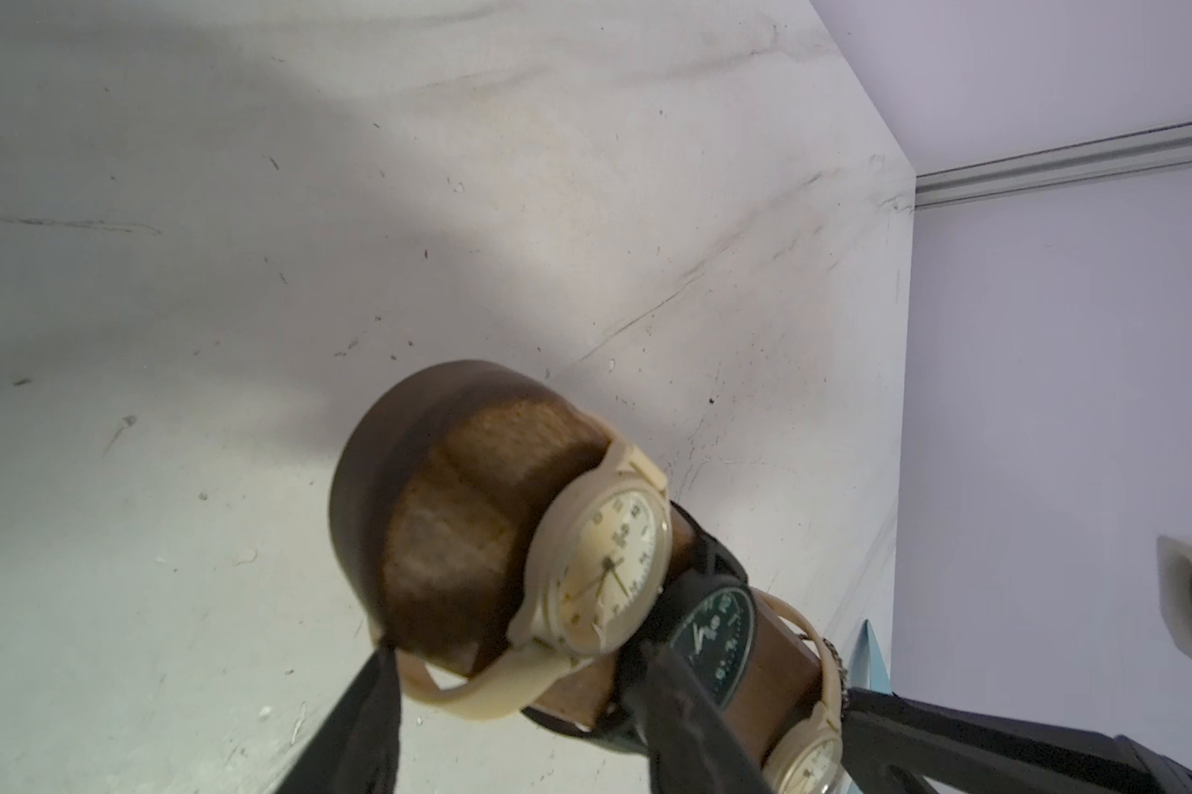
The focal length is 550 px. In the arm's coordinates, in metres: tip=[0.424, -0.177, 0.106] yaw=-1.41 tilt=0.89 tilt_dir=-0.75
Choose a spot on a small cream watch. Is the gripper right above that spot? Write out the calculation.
Small cream watch: pixel (552, 630)
Where the gripper would land: (323, 566)
Error right in the image ≈ -0.004 m
Error up in the image ≈ 0.011 m (measured in the arm's xy plane; from this camera angle, the point appears below the landing spot)
Image right, in the arm's axes = (cos(yaw), sin(yaw)) = (cos(-1.41), sin(-1.41)) = (0.160, -0.987)
Image up, in the arm's axes = (-sin(yaw), cos(yaw)) = (0.987, 0.160)
Move = error right × image right + error up × image up = -0.004 × (0.160, -0.987) + 0.011 × (0.987, 0.160) = (0.010, 0.006) m
Goal = tip + move = (0.424, -0.177) + (0.010, 0.006) = (0.434, -0.171) m
Length of the move = √(0.010² + 0.006²) = 0.012 m
Lined up (within 0.02 m)? 0.012 < 0.02, so yes
